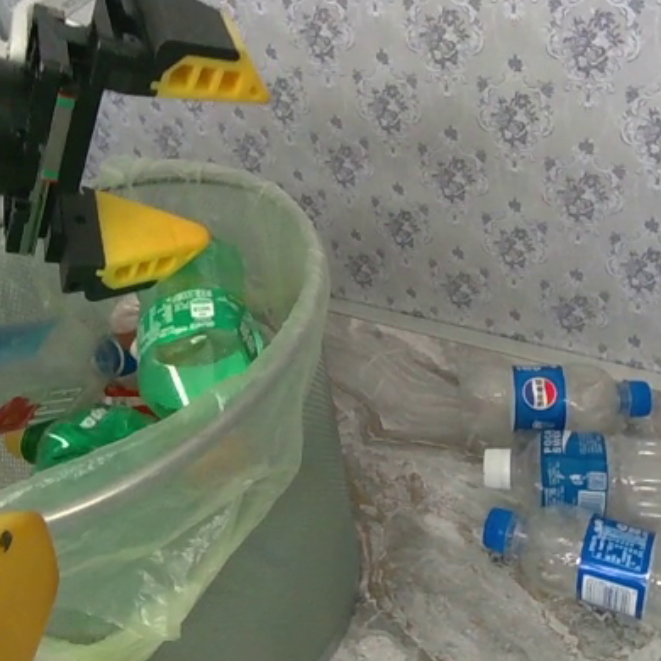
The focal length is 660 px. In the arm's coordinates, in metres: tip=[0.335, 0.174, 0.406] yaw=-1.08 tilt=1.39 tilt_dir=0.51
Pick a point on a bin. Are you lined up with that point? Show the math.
Bin: at (272, 543)
Where the gripper would land if lowered straight down: below the image
Offset right in the image: about -0.083 m
Offset up in the image: about 0.145 m
Image right, in the arm's axes = (cos(yaw), sin(yaw)) = (cos(-1.08), sin(-1.08)) = (0.471, -0.882)
Image up, in the arm's axes = (-sin(yaw), cos(yaw)) = (0.882, 0.471)
Move = offset right * image right + offset up * image up = -0.083 * (0.471, -0.882) + 0.145 * (0.882, 0.471) = (0.089, 0.142) m
Target = tip + move = (0.335, 0.174) + (0.089, 0.142) = (0.424, 0.316) m
Distance to move = sqrt(0.089^2 + 0.142^2) = 0.168 m
Lined up (within 0.02 m)? 0.168 >= 0.02, so no
